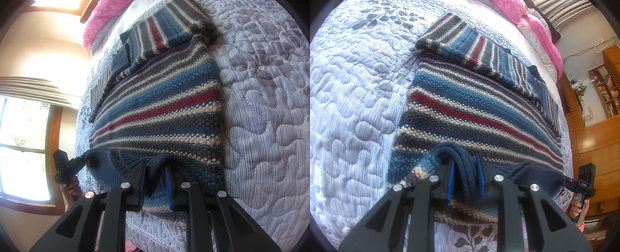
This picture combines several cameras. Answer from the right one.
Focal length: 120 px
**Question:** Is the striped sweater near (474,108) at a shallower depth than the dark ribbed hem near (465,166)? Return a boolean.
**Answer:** false

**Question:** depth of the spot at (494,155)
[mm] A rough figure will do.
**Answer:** about 163 millimetres

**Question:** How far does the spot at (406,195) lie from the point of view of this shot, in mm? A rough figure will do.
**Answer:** about 63 millimetres

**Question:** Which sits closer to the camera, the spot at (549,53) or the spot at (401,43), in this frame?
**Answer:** the spot at (401,43)

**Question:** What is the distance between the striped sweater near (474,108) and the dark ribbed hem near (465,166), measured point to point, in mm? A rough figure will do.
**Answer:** about 85 millimetres

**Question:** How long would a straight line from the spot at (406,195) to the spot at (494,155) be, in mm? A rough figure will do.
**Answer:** about 129 millimetres

